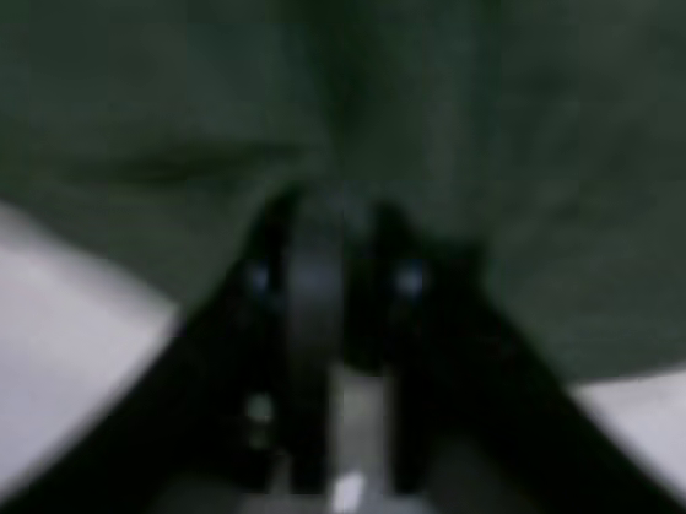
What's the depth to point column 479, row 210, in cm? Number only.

12.7

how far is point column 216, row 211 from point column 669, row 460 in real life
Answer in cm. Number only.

10.7

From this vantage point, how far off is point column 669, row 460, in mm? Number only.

137

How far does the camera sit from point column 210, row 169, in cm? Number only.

13.2

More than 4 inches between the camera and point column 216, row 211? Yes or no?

yes

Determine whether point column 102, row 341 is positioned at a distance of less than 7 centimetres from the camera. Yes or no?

no

